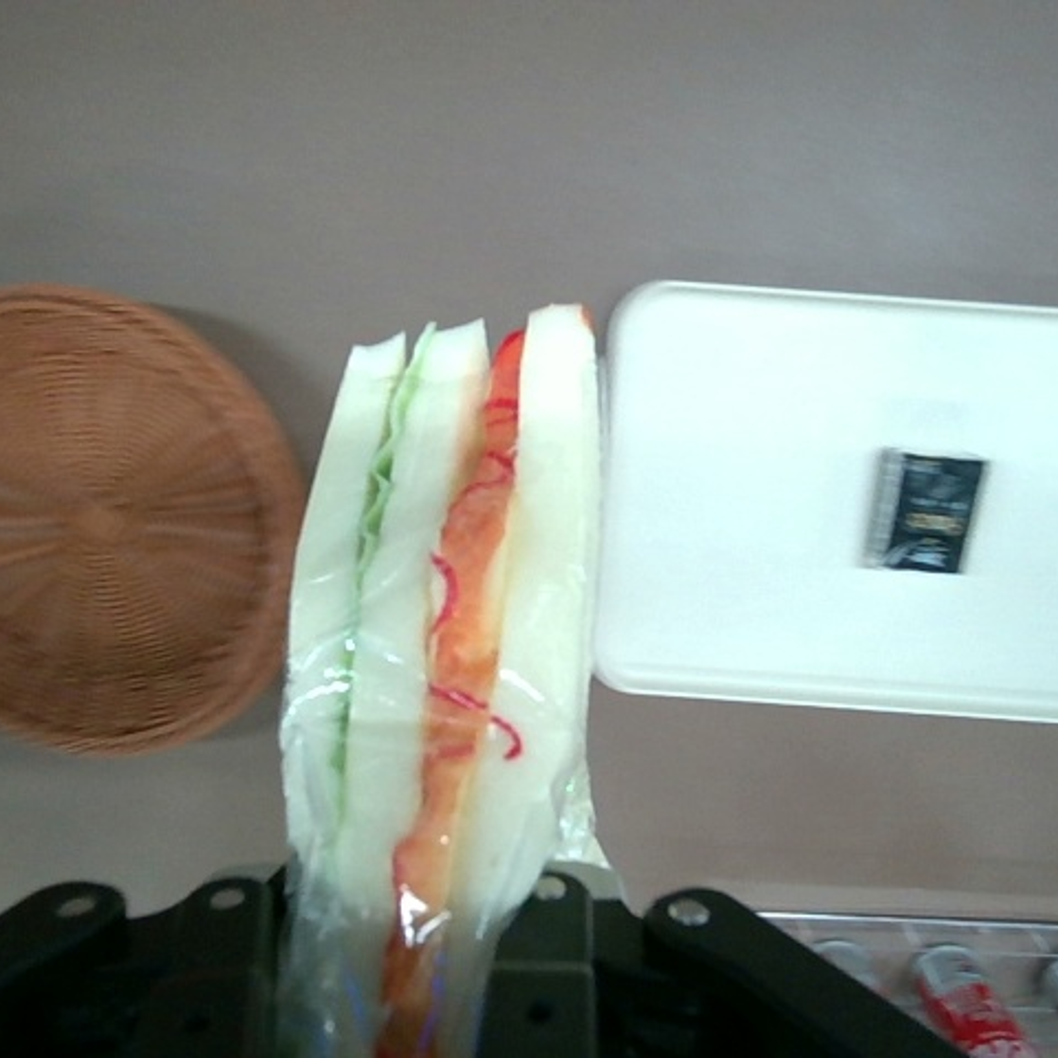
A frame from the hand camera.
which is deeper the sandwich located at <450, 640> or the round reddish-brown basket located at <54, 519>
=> round reddish-brown basket
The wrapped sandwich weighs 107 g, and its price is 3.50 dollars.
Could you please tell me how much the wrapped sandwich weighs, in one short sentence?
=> The wrapped sandwich weighs 107 g.
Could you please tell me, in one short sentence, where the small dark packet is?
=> The small dark packet is in the white tray.
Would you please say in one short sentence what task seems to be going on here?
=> The gripper seems to be moving a wrapped sandwich, perhaps to place it in a container on the table.
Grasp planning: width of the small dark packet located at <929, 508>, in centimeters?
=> 6.4
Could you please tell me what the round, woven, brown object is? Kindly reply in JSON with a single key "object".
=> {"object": "basket"}
